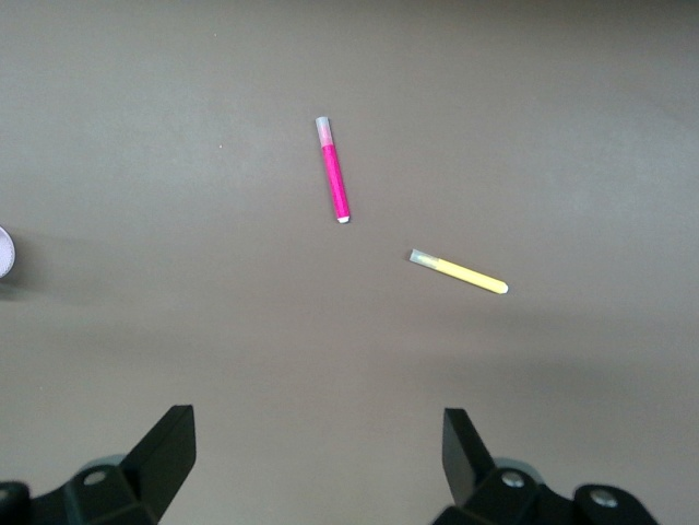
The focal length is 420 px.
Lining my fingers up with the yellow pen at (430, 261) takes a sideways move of 0.116 m right.
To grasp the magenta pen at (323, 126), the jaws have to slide left.
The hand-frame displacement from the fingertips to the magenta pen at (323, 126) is 0.021 m left, 0.188 m up and 0.390 m forward.
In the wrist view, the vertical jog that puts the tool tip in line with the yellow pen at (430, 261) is 0.018 m up.
